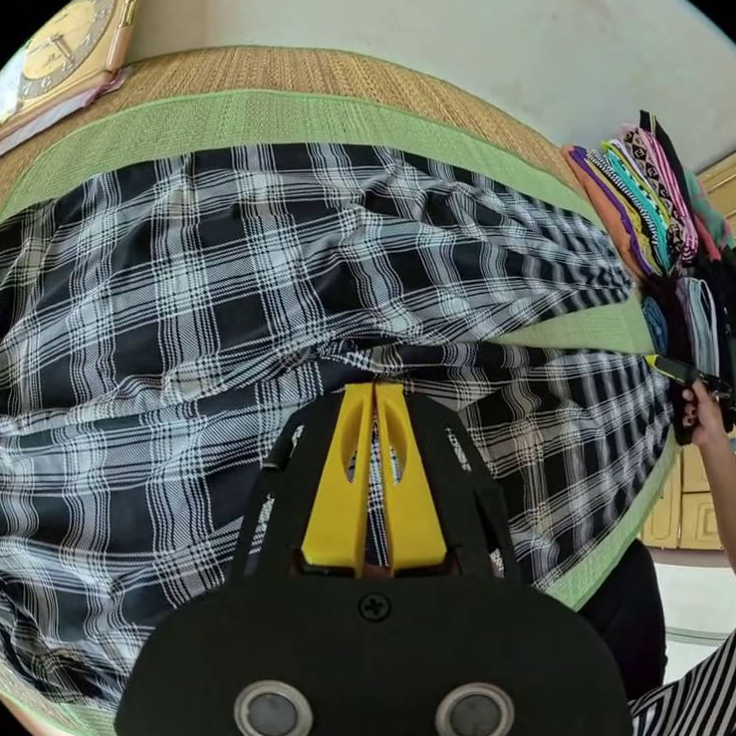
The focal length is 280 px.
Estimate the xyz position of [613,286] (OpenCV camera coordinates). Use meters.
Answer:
(0.476, -0.174, 0.412)

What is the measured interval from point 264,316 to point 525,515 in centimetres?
27.0

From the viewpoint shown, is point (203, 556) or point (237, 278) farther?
point (237, 278)

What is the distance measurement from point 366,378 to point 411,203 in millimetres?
193

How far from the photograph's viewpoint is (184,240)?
173 millimetres

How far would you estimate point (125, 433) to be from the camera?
0.427 ft

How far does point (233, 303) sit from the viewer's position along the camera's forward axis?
174mm

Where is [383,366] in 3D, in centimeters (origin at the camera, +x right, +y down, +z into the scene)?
(1.1, -0.2, 19.5)

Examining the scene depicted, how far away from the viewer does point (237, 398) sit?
6.24 inches

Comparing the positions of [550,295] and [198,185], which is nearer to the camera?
[198,185]

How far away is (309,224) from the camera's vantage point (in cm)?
20.9

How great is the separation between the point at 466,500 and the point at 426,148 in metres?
0.408

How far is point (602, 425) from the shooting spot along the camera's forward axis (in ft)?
0.930

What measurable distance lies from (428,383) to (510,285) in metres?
0.167

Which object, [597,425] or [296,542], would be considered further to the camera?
[597,425]

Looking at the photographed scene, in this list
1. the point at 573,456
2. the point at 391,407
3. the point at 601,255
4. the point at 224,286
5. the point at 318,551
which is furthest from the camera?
the point at 601,255

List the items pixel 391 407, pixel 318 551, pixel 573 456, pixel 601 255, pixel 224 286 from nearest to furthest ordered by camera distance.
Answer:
pixel 318 551 < pixel 391 407 < pixel 224 286 < pixel 573 456 < pixel 601 255

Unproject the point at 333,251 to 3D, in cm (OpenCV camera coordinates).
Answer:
(-2.7, -9.1, 20.9)

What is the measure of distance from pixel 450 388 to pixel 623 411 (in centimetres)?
34.9

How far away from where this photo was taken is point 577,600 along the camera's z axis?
7.67 inches

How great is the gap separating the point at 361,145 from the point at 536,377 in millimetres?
315

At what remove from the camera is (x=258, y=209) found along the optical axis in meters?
0.199

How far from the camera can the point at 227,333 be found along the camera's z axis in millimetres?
168
